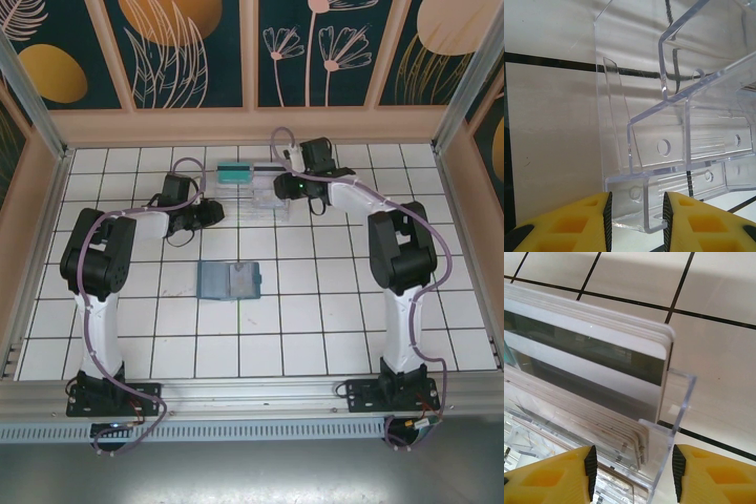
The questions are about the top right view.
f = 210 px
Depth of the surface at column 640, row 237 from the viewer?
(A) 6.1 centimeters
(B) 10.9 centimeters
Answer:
B
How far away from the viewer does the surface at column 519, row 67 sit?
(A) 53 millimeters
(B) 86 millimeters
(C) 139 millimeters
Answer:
B
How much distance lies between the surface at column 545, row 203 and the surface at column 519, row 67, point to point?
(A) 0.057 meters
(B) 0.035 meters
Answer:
A
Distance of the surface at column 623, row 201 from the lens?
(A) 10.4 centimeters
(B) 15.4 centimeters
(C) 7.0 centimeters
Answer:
A
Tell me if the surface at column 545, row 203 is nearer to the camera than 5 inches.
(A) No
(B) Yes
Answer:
B
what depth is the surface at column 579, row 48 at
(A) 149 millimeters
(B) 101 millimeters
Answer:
B
